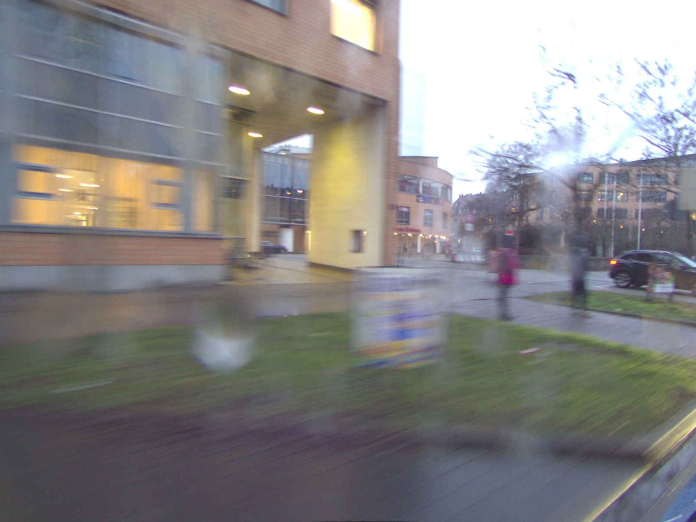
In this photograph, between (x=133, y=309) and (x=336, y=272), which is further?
(x=336, y=272)

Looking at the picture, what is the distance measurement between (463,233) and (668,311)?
2110 cm

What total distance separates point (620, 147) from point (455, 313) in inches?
261

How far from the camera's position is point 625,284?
16.7m

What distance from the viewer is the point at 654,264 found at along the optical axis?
12.6m

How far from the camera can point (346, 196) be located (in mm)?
18182

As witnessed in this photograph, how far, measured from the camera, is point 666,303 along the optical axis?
11.5 meters

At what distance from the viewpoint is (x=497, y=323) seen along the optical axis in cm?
780

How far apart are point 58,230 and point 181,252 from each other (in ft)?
8.94

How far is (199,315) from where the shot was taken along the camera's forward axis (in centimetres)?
782

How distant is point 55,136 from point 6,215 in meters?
1.95

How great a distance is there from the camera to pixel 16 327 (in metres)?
6.43

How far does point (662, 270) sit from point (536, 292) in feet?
11.4

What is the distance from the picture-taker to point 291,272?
642 inches

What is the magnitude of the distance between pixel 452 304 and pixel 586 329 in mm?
3021

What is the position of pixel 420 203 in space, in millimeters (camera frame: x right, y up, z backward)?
(10434, 7860, -61197)

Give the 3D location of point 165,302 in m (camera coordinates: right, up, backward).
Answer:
(-3.76, -0.82, -9.06)

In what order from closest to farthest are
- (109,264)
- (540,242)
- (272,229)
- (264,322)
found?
1. (264,322)
2. (109,264)
3. (540,242)
4. (272,229)

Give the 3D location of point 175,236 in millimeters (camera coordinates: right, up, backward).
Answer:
(-4523, 623, -11571)

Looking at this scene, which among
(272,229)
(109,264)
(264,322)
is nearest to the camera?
(264,322)

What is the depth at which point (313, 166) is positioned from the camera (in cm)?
2012

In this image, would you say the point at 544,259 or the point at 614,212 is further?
the point at 614,212

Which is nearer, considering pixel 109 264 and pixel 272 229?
pixel 109 264
